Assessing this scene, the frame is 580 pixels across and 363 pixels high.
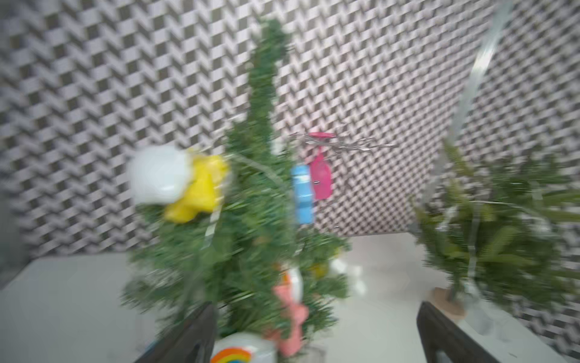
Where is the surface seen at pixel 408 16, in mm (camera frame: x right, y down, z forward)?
(304, -426, 549)

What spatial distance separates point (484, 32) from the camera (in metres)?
0.640

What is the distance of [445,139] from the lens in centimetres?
76.8

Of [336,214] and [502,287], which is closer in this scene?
[502,287]

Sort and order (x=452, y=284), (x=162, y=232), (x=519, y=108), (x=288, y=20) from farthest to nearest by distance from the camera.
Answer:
1. (x=519, y=108)
2. (x=288, y=20)
3. (x=452, y=284)
4. (x=162, y=232)

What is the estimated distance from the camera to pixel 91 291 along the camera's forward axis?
39.1 centimetres

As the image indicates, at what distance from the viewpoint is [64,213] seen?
455mm

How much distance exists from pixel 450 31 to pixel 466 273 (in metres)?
0.641

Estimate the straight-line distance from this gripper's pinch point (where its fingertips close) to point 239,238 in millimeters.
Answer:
95

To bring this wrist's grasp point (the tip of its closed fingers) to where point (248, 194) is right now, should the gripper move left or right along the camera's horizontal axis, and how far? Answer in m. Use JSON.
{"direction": "left", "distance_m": 0.041}

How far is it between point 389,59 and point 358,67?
0.333 ft

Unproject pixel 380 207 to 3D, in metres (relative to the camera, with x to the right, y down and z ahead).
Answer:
(0.327, 0.082, 0.787)

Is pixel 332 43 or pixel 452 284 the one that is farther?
pixel 332 43

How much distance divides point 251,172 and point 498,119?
2.692ft

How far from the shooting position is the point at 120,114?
43.5 cm

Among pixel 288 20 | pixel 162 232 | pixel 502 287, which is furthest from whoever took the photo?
pixel 288 20

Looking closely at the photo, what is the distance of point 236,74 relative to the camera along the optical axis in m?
0.478

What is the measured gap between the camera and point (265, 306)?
17.9cm

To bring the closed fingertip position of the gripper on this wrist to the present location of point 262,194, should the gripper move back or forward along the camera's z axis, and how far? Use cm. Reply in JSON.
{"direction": "forward", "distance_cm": 8.3}

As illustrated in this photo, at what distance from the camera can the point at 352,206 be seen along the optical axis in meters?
0.742

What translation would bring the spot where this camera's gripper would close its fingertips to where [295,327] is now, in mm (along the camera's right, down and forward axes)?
(-1, 79, 101)

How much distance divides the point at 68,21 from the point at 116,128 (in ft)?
0.584

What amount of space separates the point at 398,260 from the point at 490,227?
0.344 meters

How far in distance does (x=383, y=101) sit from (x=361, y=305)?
1.776 feet

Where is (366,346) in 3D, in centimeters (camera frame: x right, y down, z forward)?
(14.0, 29.9, 40.0)

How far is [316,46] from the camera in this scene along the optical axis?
20.10 inches

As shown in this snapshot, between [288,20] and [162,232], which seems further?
[288,20]
